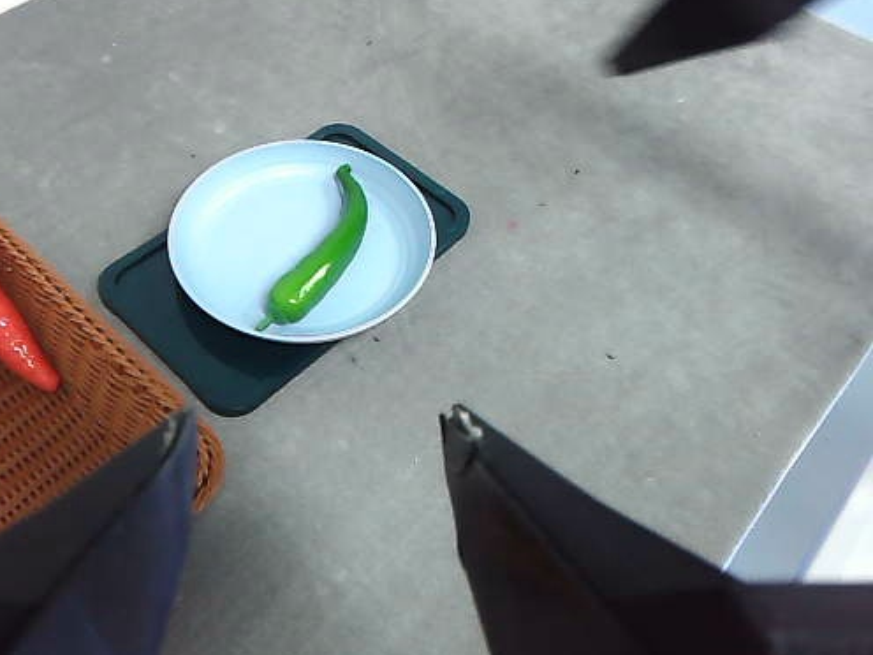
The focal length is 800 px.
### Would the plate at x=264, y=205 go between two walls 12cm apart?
no

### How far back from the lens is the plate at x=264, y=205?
about 65.0cm

